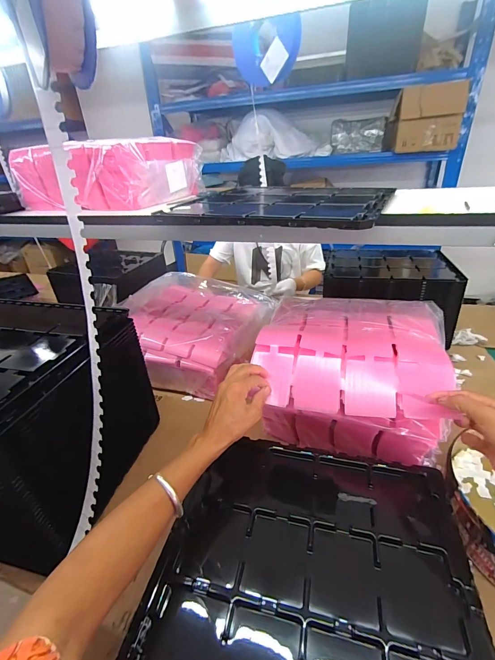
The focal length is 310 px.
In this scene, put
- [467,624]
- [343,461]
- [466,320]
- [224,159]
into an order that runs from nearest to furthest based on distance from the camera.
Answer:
[467,624] → [343,461] → [466,320] → [224,159]

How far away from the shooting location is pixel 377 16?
1.56 metres

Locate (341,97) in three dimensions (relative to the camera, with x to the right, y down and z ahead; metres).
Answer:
(0.561, -1.381, 1.866)

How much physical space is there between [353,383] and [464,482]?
0.31m

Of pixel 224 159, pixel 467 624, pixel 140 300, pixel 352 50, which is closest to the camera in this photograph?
pixel 467 624

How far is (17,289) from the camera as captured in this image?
53.63 inches

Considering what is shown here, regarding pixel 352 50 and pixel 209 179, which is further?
pixel 209 179

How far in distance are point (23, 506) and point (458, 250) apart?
2.87m

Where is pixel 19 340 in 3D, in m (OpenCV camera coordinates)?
(-0.408, 0.020, 0.561)

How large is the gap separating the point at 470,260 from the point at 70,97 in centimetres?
309.8

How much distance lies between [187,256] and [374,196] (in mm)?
2107

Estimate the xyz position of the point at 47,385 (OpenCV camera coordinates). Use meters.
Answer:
(-0.291, 0.081, 0.456)

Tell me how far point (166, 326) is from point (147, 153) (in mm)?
401

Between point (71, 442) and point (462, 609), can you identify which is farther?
point (71, 442)

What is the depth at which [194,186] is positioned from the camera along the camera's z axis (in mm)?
835

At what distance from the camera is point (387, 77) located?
1.76 meters

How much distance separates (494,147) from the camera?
211.9 cm

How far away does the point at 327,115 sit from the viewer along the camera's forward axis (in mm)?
1946

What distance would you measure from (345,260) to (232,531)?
841mm

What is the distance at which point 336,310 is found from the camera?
66.8cm

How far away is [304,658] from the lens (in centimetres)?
31.6

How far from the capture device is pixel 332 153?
2.04m
